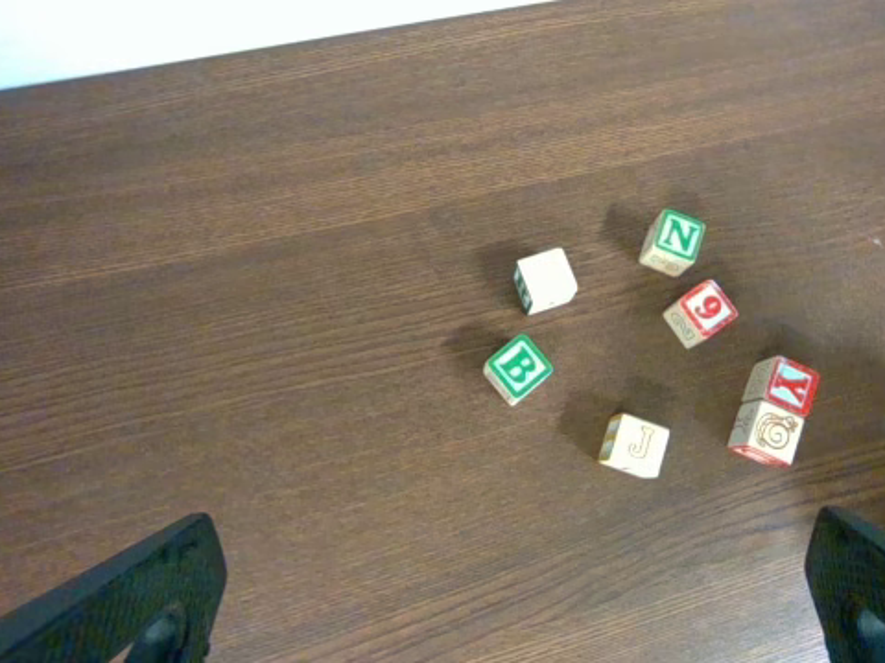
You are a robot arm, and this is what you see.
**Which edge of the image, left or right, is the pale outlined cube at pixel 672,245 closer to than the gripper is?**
Right

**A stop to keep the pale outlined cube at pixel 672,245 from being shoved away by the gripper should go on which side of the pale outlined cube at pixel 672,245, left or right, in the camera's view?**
Right

